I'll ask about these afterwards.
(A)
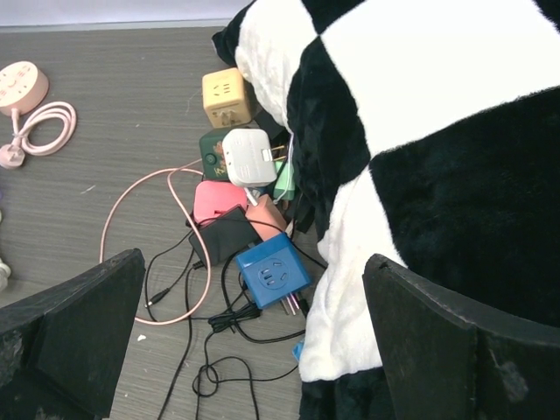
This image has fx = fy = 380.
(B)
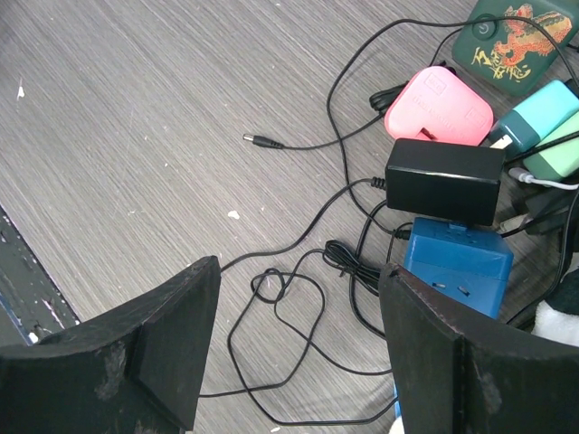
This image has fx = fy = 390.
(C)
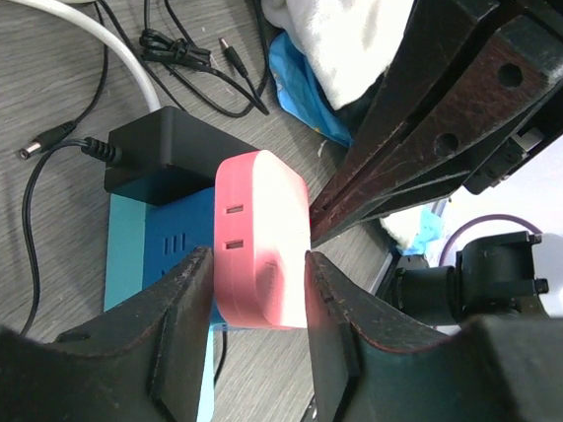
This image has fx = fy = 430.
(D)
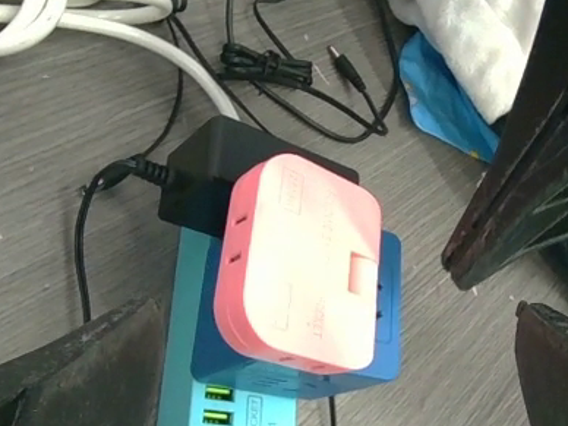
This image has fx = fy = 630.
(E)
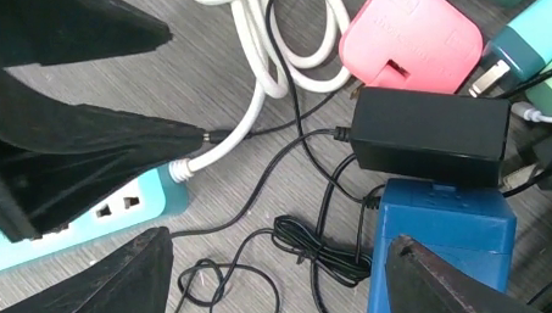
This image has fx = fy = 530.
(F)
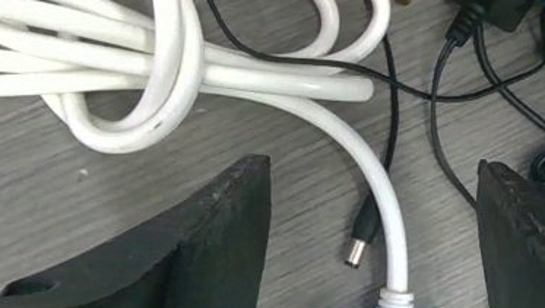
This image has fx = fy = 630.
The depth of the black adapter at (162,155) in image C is 17.4 cm.
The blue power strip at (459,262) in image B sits 22.6 cm from the camera.
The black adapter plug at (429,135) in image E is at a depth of 23.8 cm.
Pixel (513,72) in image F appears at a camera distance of 23.2 cm.
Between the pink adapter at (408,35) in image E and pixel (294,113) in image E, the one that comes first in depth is the pink adapter at (408,35) in image E.
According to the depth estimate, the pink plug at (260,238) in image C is 14.5 cm from the camera.
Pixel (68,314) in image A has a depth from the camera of 8.8 cm.
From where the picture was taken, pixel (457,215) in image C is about 74.4 cm away.
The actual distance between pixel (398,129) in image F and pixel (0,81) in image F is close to 13.2 cm.
